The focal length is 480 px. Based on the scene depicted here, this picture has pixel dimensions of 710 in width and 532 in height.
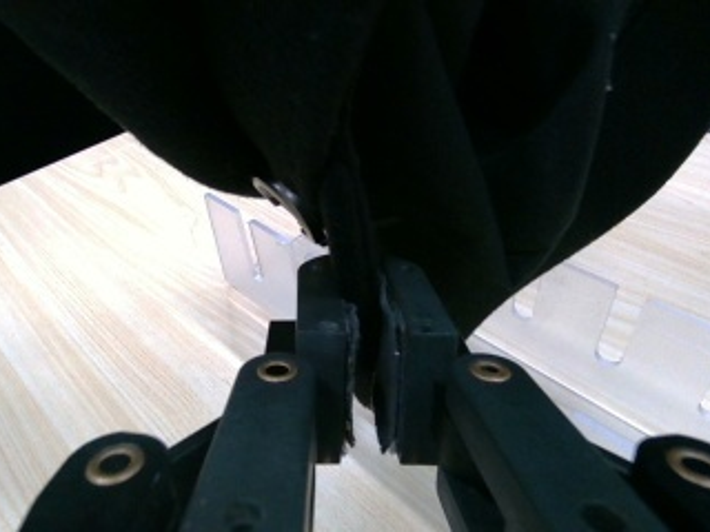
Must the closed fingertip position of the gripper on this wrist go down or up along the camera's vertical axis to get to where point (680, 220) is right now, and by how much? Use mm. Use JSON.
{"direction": "up", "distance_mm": 37}

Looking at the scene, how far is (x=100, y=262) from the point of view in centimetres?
31.0

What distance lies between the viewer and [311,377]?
0.226ft

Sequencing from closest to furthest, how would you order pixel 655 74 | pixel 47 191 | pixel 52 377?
pixel 655 74
pixel 52 377
pixel 47 191

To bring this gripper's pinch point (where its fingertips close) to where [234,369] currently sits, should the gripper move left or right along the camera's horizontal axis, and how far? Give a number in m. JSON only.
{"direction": "left", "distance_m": 0.062}

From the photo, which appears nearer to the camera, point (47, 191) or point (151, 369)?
point (151, 369)

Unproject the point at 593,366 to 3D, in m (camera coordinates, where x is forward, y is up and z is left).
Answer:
(0.226, -0.046, -0.107)

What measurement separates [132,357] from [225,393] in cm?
5.9

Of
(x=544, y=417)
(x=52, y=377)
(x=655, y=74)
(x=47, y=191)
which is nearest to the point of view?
(x=544, y=417)

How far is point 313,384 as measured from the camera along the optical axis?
6.8 centimetres

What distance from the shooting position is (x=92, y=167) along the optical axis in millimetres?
405

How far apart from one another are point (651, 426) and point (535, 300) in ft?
0.233

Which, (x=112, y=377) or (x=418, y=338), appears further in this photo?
(x=112, y=377)

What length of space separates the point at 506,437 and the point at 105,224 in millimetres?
351

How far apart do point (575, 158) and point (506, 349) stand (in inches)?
6.87

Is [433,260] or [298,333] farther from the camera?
[433,260]

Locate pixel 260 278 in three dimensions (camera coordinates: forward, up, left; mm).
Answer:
(261, -7, 52)

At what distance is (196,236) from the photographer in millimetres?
330

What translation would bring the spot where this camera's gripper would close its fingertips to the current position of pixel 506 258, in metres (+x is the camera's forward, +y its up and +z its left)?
(0.005, 0.008, -0.037)

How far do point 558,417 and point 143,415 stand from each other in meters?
0.214

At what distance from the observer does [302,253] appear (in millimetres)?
227

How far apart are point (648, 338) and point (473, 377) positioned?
16.0 centimetres

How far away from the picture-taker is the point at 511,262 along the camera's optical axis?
0.398 feet

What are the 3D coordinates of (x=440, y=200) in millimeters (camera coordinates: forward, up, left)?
(91, 12, -16)

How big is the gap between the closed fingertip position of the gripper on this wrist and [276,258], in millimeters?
132

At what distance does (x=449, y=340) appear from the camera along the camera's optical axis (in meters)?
0.076

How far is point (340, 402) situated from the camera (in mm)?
78
